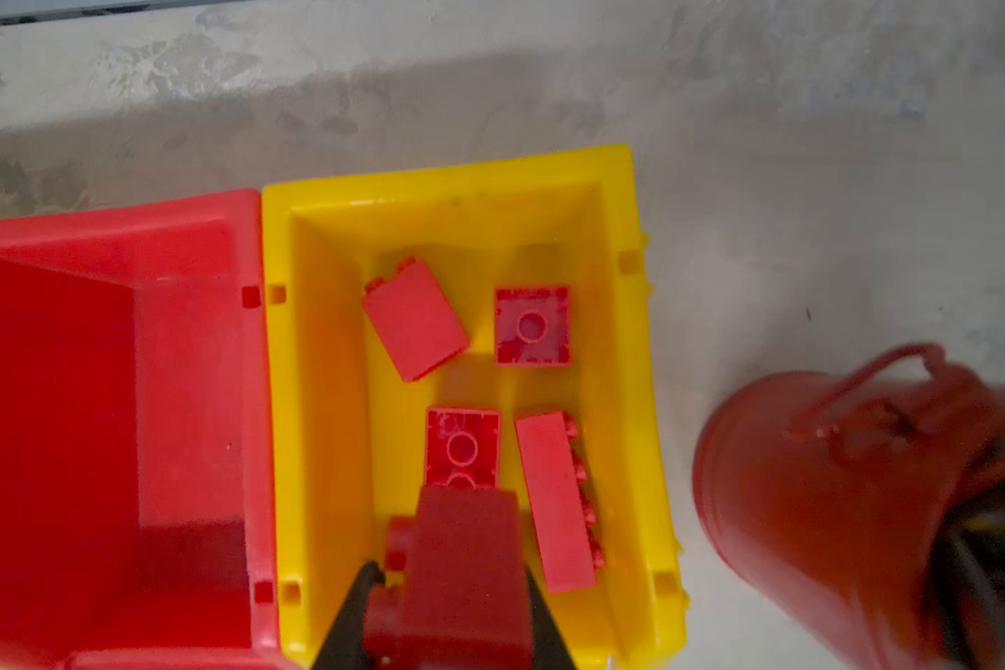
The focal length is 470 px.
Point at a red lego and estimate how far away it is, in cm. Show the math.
Location: (466, 632)
Edges: (364, 622), (531, 622)
Span in pixels = 531 − 364 = 167 px
Physical span ≈ 2.4 cm
Depth = focal length × physical span / span in pixels = 470 × 2.4 / 167 = 6.8 cm
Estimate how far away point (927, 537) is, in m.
0.097
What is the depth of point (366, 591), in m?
0.084
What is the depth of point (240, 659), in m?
0.184
